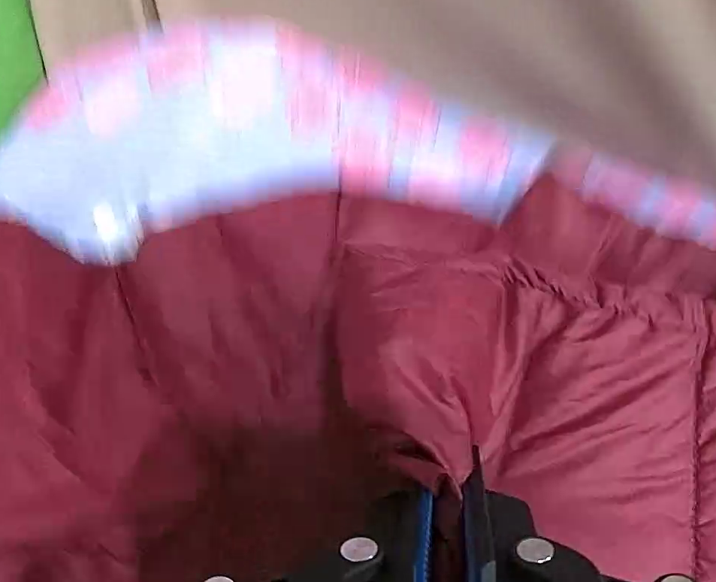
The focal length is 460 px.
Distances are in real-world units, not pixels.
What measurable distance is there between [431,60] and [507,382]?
191 millimetres

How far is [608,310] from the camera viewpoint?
166 mm

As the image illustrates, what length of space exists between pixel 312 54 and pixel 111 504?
227mm

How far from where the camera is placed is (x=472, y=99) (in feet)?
0.831

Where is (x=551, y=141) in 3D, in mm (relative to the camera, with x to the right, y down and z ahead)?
(109, -91, 243)

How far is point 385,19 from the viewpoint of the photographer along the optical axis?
0.229m

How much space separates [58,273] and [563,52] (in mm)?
267

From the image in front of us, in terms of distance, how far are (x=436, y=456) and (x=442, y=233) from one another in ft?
0.387

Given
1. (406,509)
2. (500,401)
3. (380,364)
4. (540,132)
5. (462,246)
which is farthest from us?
(540,132)

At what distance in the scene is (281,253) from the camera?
18.3 centimetres

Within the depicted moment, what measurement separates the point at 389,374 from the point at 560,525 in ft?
0.244

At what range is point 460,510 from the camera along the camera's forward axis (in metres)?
0.087

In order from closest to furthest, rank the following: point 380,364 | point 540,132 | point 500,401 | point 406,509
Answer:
1. point 406,509
2. point 380,364
3. point 500,401
4. point 540,132

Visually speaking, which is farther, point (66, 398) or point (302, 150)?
point (302, 150)

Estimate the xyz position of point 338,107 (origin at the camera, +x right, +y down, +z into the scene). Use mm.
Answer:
(-13, -94, 224)

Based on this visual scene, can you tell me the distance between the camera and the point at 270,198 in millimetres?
204

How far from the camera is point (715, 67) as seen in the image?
0.173 m

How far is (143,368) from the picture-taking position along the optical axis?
0.512 feet

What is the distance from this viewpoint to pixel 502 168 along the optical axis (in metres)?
0.229

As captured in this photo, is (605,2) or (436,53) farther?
(436,53)

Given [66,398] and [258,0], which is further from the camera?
[258,0]

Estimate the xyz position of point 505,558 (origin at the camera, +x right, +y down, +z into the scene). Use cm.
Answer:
(2.4, 4.7, 6.8)

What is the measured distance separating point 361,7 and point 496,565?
26.4cm
